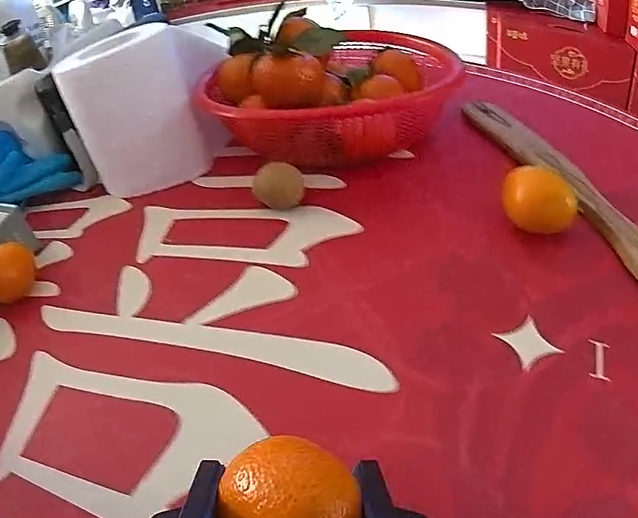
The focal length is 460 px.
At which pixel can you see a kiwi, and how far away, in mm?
[279, 185], 238 mm

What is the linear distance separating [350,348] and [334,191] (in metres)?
0.109

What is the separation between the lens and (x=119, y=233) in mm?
259

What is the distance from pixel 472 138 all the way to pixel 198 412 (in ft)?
0.791

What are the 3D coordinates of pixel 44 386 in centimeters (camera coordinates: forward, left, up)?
(18.1, 12.7, -5.4)

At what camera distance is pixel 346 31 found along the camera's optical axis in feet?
1.103

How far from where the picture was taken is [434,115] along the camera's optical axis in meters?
0.265

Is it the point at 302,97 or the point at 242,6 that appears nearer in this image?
the point at 302,97

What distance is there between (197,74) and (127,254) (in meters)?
0.133

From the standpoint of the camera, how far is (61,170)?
30.9 centimetres

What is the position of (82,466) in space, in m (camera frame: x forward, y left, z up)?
(0.149, 0.092, -0.077)

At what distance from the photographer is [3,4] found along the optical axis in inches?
10.16

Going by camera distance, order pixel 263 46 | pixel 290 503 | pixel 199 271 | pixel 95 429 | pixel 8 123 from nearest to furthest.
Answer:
pixel 290 503 → pixel 95 429 → pixel 199 271 → pixel 263 46 → pixel 8 123

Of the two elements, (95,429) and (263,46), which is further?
(263,46)

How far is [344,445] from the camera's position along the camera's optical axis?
0.482 feet

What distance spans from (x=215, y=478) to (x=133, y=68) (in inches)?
9.09

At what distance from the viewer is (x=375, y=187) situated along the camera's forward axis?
10.11 inches

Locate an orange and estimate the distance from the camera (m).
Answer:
(289, 508), 0.084 m

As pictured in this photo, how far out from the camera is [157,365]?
182 millimetres
